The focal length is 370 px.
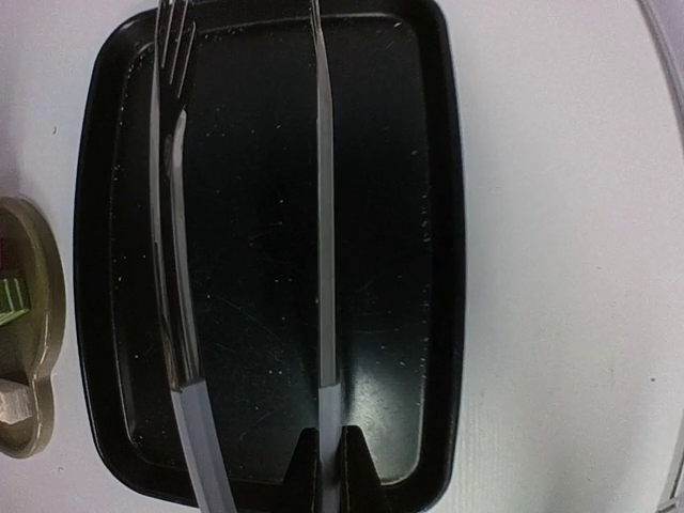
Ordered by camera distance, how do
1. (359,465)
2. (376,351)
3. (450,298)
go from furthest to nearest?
(376,351) > (450,298) > (359,465)

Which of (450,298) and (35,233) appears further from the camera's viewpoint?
(35,233)

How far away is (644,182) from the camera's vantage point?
0.195 meters

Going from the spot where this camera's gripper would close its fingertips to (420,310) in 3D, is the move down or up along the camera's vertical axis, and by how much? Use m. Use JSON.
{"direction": "up", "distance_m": 0.021}

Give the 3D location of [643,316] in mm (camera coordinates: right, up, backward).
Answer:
(220, -43, -195)

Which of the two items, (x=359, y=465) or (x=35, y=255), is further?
(x=35, y=255)

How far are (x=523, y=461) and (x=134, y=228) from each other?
0.309m

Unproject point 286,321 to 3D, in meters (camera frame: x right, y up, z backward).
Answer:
(-0.028, -0.038, -0.214)

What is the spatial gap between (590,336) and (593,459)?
0.330ft

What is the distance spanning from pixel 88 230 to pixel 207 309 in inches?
3.93

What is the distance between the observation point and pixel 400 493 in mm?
202

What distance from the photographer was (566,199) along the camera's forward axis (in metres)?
0.201

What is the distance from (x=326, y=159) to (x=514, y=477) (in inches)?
9.74

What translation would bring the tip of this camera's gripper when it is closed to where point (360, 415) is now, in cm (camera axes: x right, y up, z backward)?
(1.7, -4.5, -11.7)

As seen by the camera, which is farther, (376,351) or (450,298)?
(376,351)

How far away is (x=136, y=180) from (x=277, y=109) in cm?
10.7

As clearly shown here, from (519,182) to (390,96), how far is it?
0.096 metres

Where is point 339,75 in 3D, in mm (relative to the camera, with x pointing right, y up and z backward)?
(3, 114, -213)

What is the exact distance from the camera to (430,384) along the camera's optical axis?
20.6 centimetres

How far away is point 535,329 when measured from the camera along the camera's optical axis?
203mm

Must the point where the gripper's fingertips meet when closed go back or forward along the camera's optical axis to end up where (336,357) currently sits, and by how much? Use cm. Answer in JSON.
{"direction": "forward", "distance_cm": 11.8}

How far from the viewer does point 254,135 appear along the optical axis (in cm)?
21.6

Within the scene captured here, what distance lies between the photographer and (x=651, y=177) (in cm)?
19.5

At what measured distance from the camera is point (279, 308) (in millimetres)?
215

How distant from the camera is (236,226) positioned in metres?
0.217

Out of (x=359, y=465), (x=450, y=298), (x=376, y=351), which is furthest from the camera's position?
(x=376, y=351)

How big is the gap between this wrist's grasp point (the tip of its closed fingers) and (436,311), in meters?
0.128
